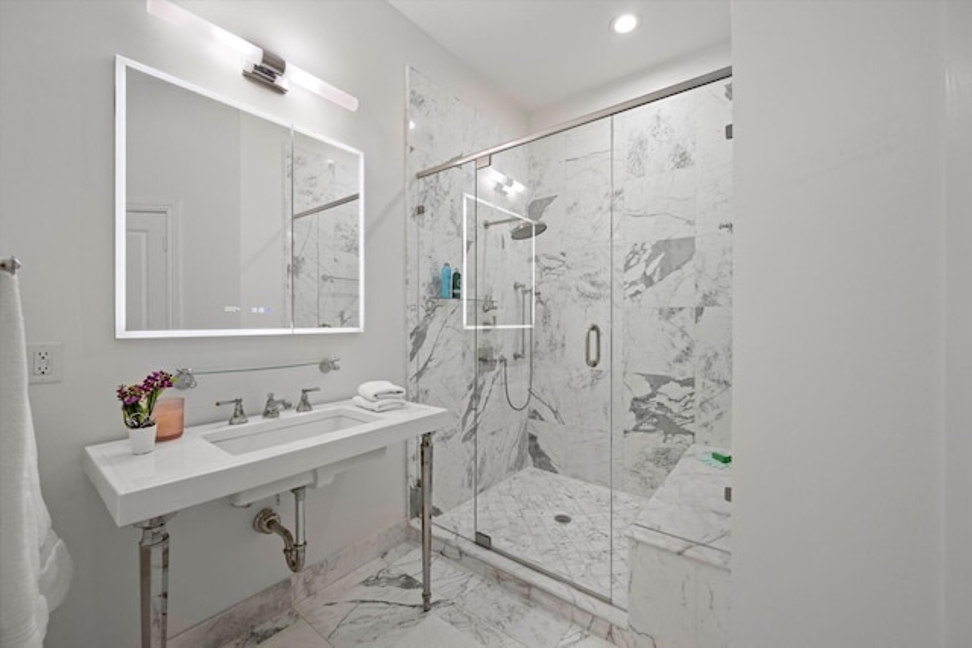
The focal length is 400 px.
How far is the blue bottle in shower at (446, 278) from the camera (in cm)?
227.7
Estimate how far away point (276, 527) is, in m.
1.479
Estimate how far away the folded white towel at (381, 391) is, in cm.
175.3
